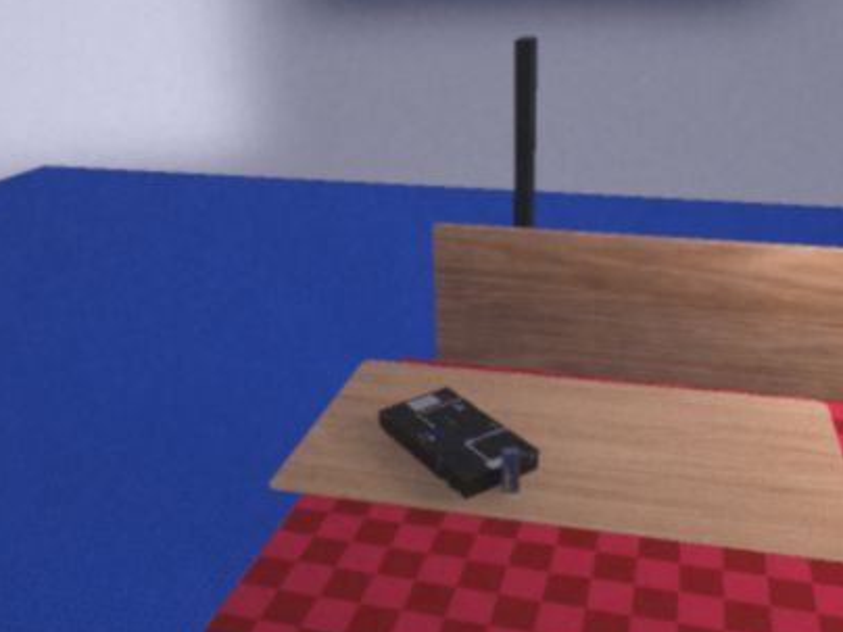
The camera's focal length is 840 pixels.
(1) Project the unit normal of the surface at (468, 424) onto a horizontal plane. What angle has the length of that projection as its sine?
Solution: 0 deg
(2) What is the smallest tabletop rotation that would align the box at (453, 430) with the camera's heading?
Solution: 31 deg
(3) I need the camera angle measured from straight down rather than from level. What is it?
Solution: 67 deg
